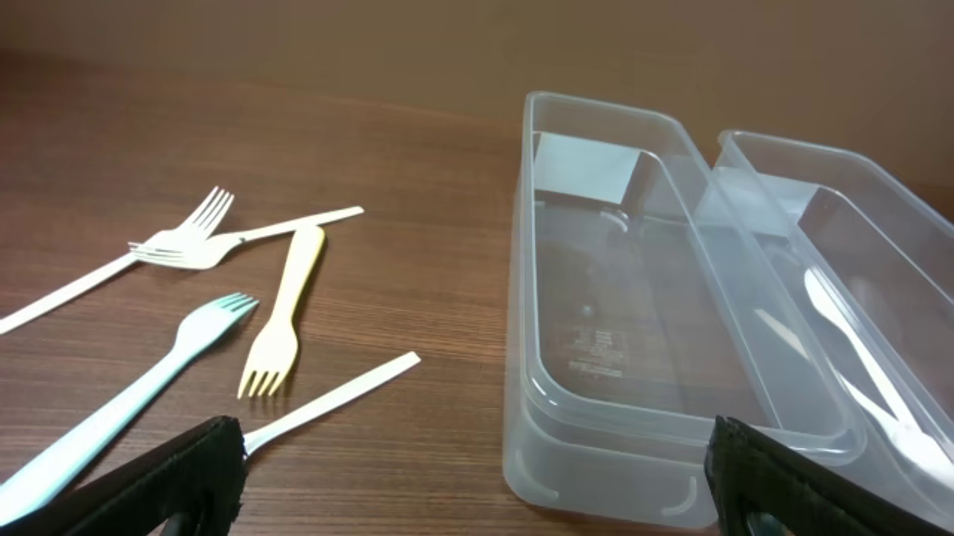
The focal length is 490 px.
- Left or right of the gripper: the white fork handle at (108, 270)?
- Left.
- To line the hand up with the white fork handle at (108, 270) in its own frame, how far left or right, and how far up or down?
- 24.2 centimeters to the left; 6.7 centimeters down.
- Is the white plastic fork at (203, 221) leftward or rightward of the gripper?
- Left.
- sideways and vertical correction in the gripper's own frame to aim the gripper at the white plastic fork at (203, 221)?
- 20.6 centimeters to the left; 5.4 centimeters down.
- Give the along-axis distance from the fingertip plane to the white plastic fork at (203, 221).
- ~26.9 centimeters.
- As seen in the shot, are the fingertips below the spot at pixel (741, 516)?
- No.
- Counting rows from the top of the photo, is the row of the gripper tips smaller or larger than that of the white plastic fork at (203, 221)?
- Larger.
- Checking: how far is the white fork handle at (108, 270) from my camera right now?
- ~31.4 centimeters.
